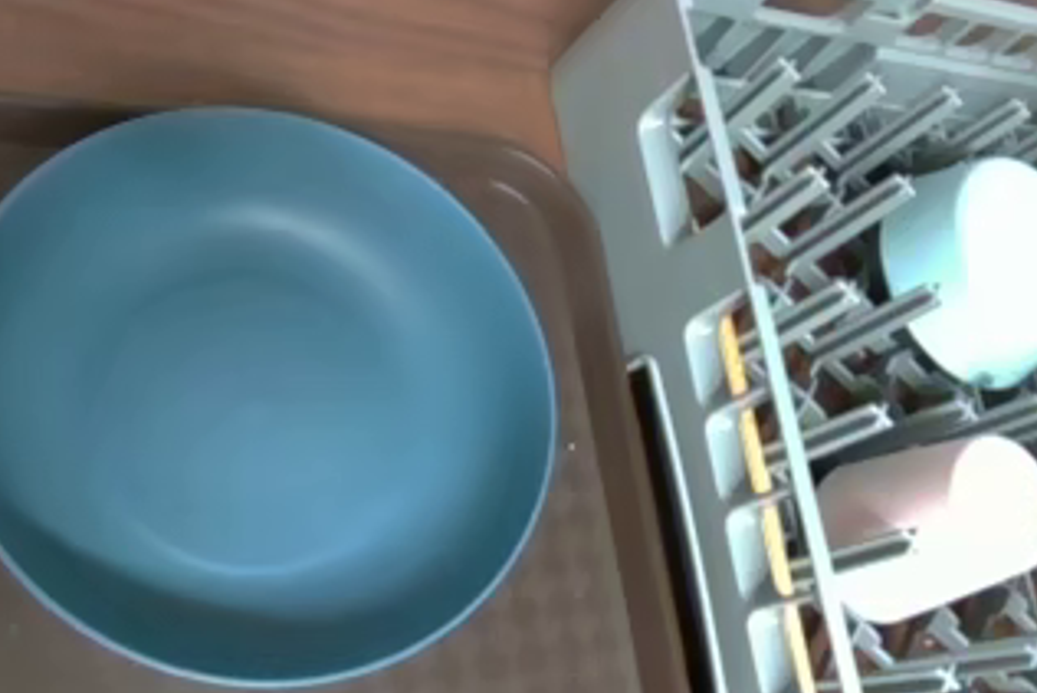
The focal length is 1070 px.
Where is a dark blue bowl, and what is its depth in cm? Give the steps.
Position in the image: (247, 395)
Endpoints: (244, 110), (244, 684)
Span in the image = 684 - 110 = 574 px
True span ~ 19.9 cm
Distance from the camera = focal length * true span / span in the image = 1070 * 19.9 / 574 = 37.1 cm
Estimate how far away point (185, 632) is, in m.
0.34
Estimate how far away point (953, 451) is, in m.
0.43
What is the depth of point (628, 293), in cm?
46.9
